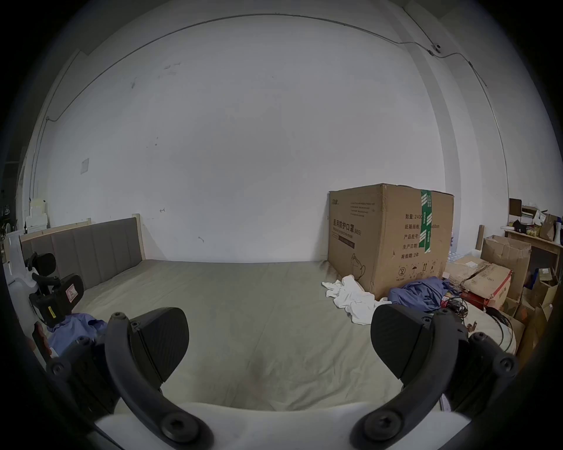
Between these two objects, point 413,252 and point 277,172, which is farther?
point 277,172

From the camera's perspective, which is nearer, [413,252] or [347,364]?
[347,364]

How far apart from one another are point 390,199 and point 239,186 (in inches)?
36.05

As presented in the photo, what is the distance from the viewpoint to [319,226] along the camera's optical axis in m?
1.172

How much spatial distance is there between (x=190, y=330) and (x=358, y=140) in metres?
1.502

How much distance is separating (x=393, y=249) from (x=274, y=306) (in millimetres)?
537

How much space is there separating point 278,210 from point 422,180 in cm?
135.7

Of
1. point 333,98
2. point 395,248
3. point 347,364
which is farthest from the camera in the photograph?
point 333,98

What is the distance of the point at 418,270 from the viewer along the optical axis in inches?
22.90

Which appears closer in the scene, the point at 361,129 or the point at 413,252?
the point at 413,252

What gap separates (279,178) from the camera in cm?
111.0

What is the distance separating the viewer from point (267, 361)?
0.354 metres

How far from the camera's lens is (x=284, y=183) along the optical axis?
1.116 meters

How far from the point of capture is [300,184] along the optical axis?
1.122 meters

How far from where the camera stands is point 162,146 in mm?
1014

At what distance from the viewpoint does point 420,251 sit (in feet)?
1.866

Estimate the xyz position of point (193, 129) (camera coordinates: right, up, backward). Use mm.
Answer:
(-668, 732, -1016)

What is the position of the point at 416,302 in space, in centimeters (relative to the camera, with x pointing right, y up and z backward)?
(51.6, -29.4, -45.7)

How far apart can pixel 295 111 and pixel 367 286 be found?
1.205 meters

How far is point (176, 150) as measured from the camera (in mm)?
1031

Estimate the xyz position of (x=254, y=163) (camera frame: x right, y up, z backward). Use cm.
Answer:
(-18.5, 43.0, -108.5)

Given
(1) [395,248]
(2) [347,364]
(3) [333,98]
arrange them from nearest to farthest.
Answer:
(2) [347,364]
(1) [395,248]
(3) [333,98]

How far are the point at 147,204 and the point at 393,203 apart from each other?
5.290 feet
